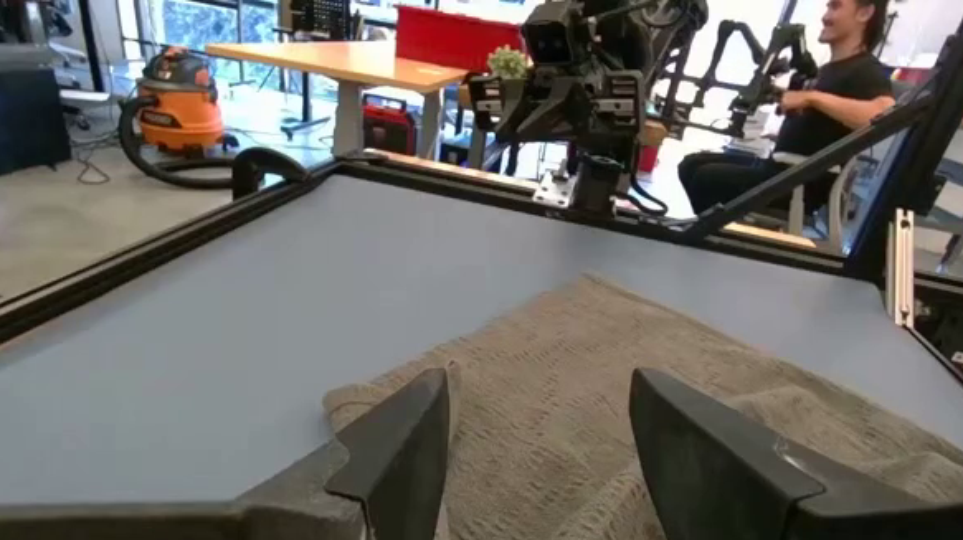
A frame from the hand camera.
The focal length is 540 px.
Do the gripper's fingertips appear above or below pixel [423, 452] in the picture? above
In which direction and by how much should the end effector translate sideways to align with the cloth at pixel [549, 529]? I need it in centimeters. right by 2
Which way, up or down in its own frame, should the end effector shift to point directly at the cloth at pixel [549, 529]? down
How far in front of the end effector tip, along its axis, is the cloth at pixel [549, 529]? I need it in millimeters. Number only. 127
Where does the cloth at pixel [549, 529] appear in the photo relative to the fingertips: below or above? below
